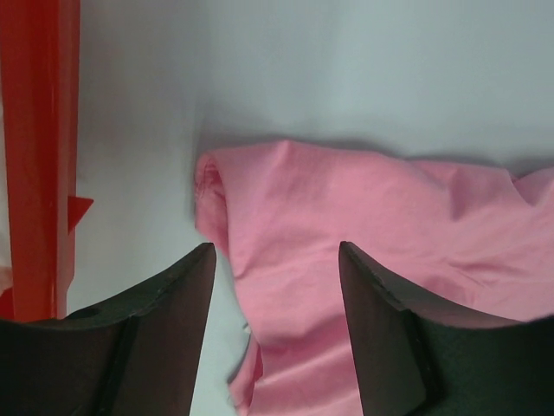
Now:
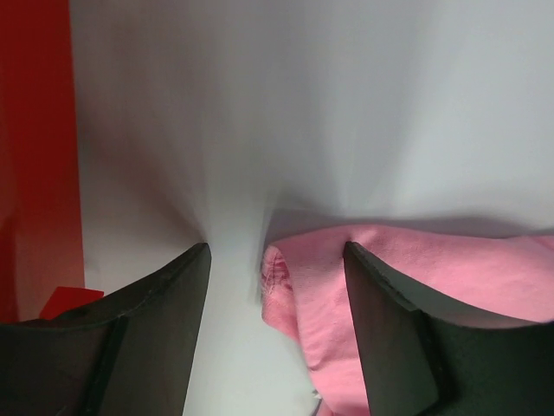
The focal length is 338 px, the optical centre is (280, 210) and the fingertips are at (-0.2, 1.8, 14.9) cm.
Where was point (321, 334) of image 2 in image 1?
[245, 243]
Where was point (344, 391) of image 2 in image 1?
[267, 316]
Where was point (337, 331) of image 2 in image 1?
[258, 242]
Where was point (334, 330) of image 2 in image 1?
[256, 240]
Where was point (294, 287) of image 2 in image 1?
[227, 197]
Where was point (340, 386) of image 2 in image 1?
[264, 310]
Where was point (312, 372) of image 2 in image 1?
[238, 282]
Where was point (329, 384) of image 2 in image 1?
[254, 307]
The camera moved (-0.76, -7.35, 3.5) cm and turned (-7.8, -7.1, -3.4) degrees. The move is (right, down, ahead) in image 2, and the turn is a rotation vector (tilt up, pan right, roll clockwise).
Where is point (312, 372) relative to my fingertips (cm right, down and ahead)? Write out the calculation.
Same point in image 1: (238, 282)
Lens distortion: small
Without the rotation = (238, 282) rotated by (7.8, 7.1, 3.4) degrees = (278, 233)
Parallax in y = 233 - 372 = -139 px
Pixels from centre = 233 - 210 = 23 px
Depth = (focal length * move down - pixels from centre * move ahead) / parallax = (338 * (-7.35) - 23 * 3.5) / (-139) = (-2484.3 - 80.5) / (-139) = -2564.8 / (-139) = 18.5 cm
Right of the camera = (x - centre x) * depth / focal length = (312 - 280) * 18.5 / 338 = 1.8 cm
Down from the camera = (y - centre y) * depth / focal length = (372 - 210) * 18.5 / 338 = 8.9 cm
From the fingertips = (right, down, depth) - fingertips = (1.8, 8.9, 18.5) - (-0.2, 1.8, 14.9) = (2.0, 7.1, 3.6) cm
If I closed now, would that point be between the fingertips? no
